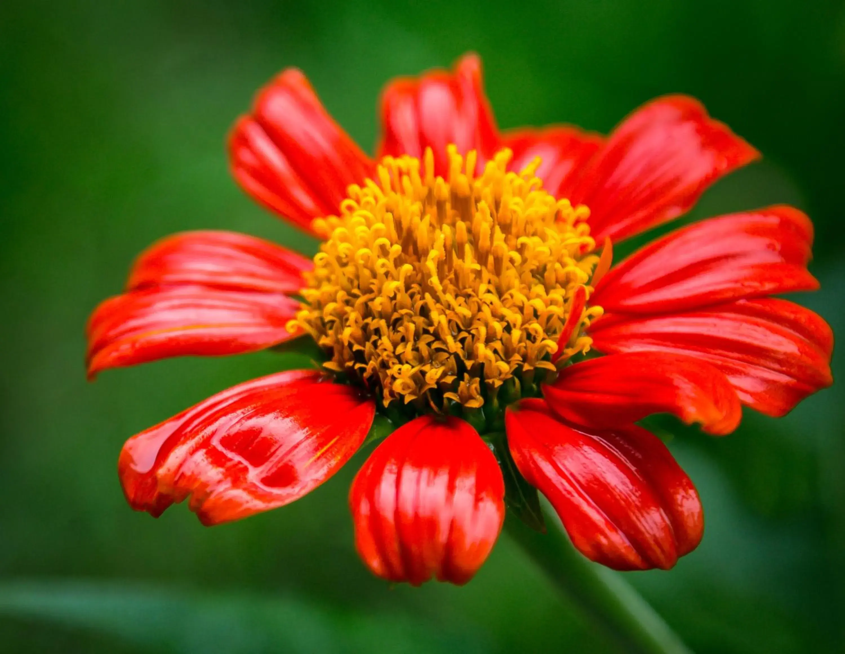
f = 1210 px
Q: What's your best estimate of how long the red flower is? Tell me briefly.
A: My estimate is 66 mm.
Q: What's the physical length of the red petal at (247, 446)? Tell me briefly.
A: I'd say 22 mm.
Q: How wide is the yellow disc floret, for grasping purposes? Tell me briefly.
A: roughly 29 mm
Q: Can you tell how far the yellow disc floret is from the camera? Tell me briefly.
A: It's 110 mm away.
